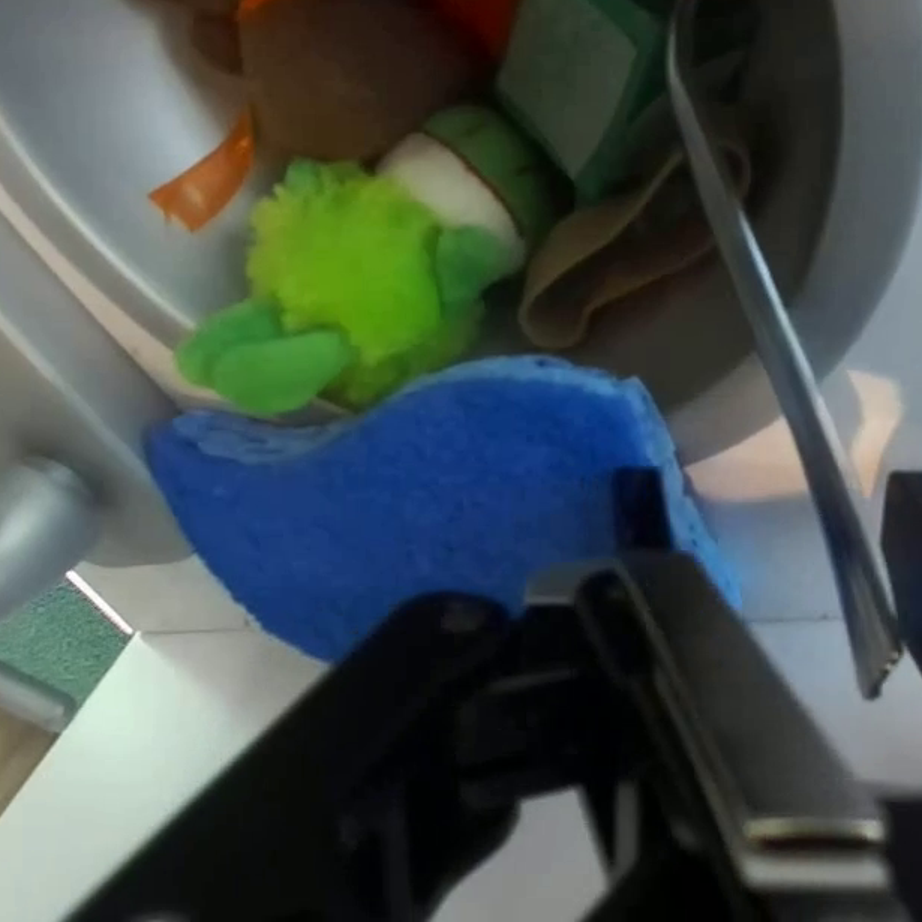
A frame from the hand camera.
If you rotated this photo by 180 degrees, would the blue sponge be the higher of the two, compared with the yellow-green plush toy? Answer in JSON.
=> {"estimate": "yes"}
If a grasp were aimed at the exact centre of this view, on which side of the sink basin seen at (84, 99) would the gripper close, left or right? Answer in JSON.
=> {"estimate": "right"}
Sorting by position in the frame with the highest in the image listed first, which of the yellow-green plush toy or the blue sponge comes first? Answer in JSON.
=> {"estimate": "the yellow-green plush toy"}
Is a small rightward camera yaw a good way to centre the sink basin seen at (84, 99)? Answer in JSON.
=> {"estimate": "no"}
